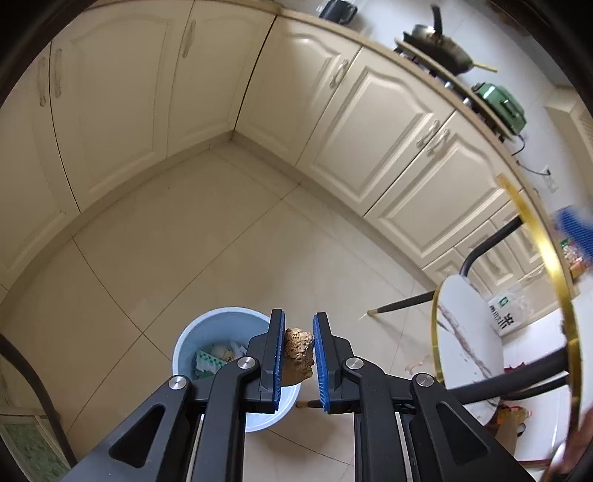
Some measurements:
Prompt: Give the depth of pixel x=168, y=183 relative to the camera.
Response: 86.3 cm

Prompt: How far is pixel x=460, y=226 from where the picture was taken?
Response: 88.0 cm

Prompt: Depth to pixel x=474, y=147, please.
Response: 64.5 cm

